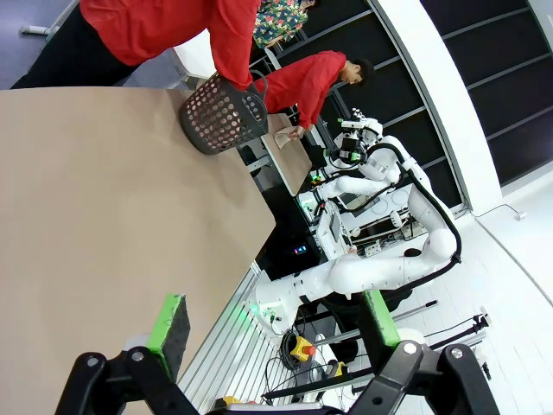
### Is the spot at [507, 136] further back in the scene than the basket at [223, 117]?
yes

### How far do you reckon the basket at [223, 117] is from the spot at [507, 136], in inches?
~194.3 inches

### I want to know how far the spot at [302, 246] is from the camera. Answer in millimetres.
~2967 millimetres

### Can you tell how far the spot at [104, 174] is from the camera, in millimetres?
~536 millimetres

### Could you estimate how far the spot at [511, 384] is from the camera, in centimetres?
~170.3 centimetres

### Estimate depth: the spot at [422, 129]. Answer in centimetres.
~441.3 centimetres

